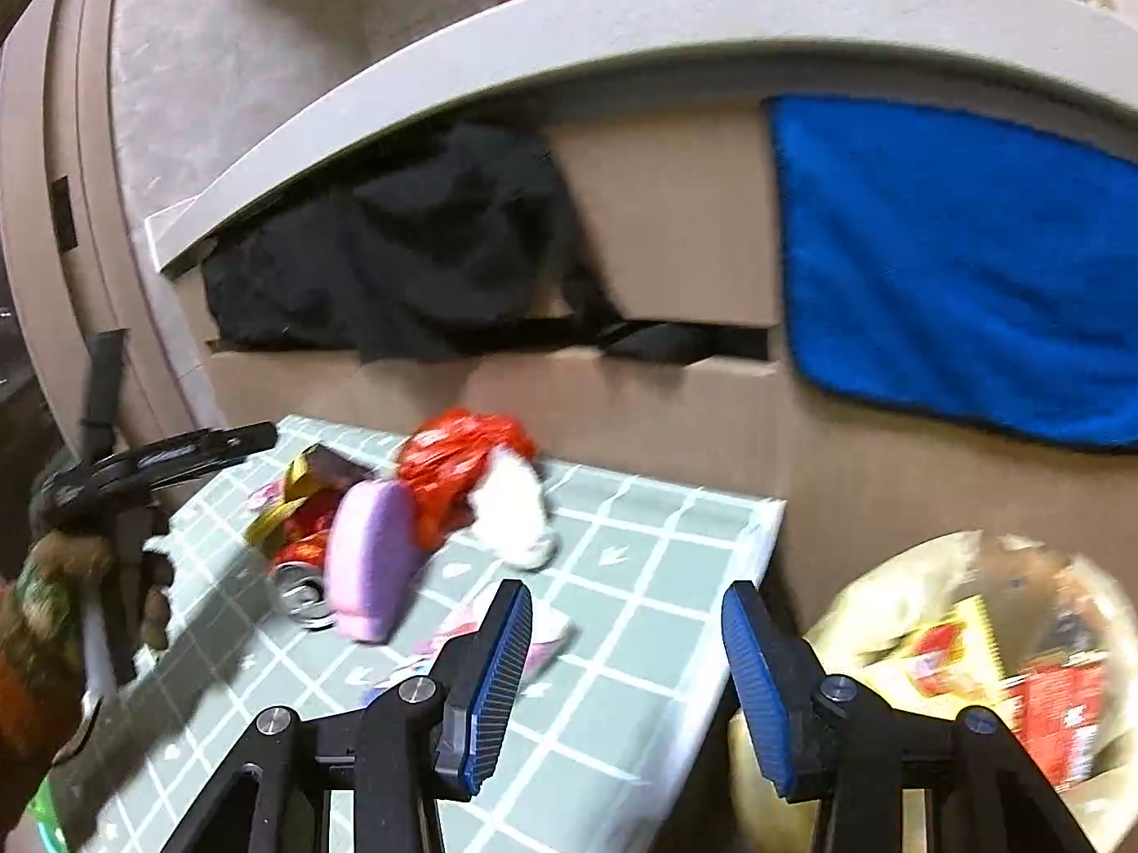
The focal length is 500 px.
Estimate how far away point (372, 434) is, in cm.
48.1
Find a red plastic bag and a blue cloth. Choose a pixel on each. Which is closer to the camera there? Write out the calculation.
Red plastic bag: at (444, 459), depth ≈ 32.1 cm
Blue cloth: at (975, 268), depth ≈ 18.8 cm
Comparison: 18.8 < 32.1
Closer to the camera: blue cloth
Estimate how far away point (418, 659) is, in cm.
25.7
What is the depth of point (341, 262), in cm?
33.5
